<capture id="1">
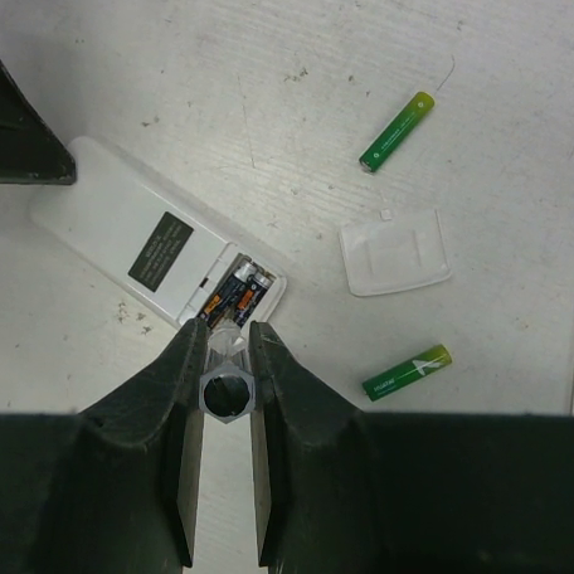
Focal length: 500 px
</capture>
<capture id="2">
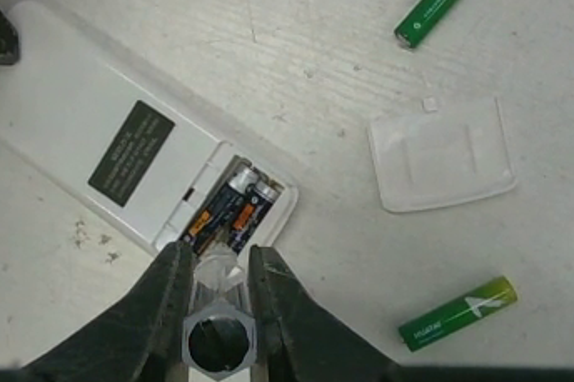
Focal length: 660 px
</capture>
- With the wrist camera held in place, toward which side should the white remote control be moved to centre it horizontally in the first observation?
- Right
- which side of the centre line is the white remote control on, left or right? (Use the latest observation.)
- Left
